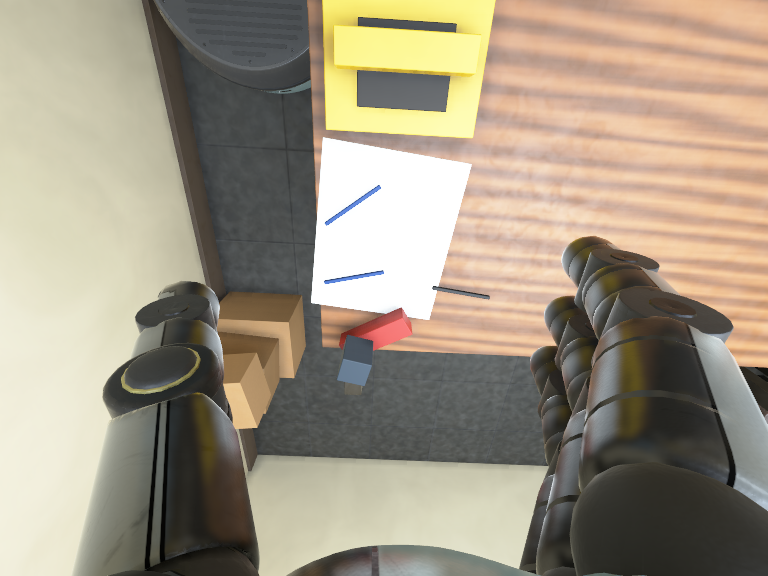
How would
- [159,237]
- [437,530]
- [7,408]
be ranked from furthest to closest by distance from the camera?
1. [437,530]
2. [159,237]
3. [7,408]

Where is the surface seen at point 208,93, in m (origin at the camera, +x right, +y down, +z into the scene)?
(-0.664, -0.736, 1.212)

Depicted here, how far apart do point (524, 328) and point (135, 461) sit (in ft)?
2.558

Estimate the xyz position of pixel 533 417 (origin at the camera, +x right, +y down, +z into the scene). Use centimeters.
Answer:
(93.4, 80.9, 200.2)

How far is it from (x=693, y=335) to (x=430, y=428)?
2186mm

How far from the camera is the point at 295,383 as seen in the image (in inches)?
74.11

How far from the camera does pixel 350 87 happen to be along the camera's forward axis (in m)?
0.490

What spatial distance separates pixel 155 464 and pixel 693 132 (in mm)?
823

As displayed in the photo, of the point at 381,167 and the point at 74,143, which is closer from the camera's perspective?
the point at 381,167

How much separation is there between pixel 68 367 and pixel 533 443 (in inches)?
92.86

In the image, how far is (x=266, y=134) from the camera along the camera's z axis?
1276 mm

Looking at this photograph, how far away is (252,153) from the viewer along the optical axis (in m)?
1.308

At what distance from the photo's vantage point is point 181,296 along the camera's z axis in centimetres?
13.7

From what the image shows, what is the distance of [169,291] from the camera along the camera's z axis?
143mm

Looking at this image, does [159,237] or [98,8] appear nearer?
[98,8]

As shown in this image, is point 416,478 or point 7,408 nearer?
point 7,408

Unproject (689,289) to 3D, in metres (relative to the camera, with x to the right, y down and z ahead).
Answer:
(0.665, 0.003, 0.697)

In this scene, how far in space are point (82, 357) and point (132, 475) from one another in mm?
1101

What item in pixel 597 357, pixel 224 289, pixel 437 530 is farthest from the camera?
pixel 437 530

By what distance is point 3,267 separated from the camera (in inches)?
26.16

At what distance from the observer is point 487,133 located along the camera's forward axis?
22.01 inches

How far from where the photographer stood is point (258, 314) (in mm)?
1430

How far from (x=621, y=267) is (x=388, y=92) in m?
0.487
